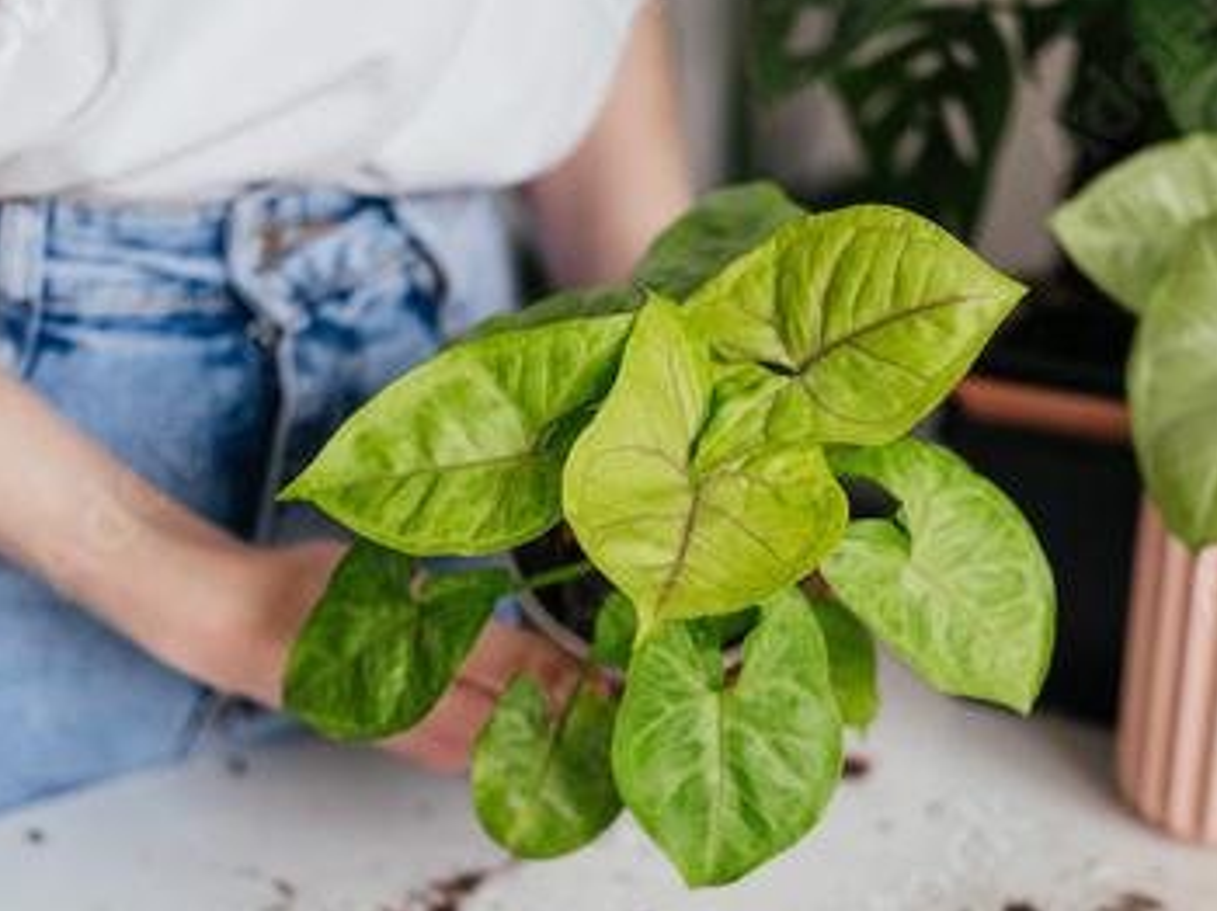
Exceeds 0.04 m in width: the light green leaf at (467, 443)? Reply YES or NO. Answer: YES
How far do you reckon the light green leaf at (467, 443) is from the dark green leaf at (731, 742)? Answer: 0.138 m
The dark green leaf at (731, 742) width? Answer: 0.077 m
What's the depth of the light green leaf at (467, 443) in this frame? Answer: 0.865 m
